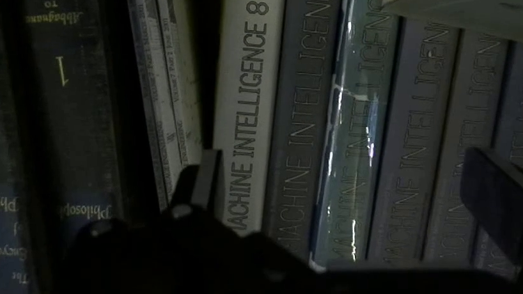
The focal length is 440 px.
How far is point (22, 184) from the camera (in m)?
0.232
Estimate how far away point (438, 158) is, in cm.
32.7
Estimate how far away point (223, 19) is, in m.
0.308
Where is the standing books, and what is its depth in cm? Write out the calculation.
Location: (412, 123)
Opposite edges: (386, 140), (439, 148)
Size in the image = √((439 − 386)² + (148 − 140)²) = 54 px
Actual size ≈ 4.1 cm
Distance = focal length × actual size / size in the image = 440 × 4.1 / 54 = 33.4 cm
